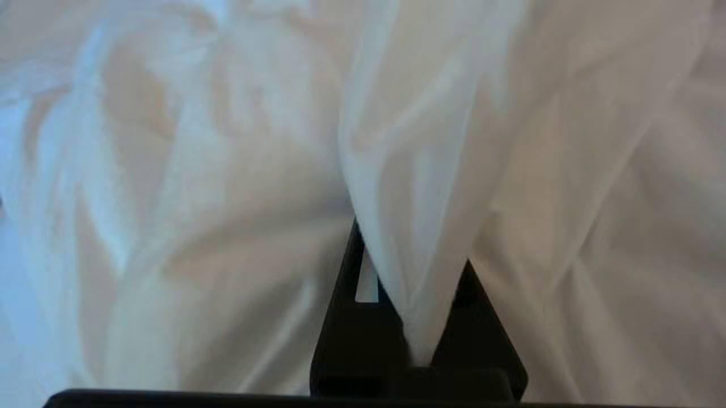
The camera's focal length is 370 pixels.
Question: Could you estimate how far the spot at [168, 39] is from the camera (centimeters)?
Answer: 25.5 centimeters

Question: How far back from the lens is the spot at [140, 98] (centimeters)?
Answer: 22.7 centimeters

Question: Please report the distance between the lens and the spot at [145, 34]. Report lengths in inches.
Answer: 10.3 inches

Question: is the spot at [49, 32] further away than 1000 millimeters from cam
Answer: No

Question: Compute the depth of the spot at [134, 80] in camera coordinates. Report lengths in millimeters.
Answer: 239 millimeters

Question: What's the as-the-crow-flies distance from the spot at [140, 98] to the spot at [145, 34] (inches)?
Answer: 2.7 inches

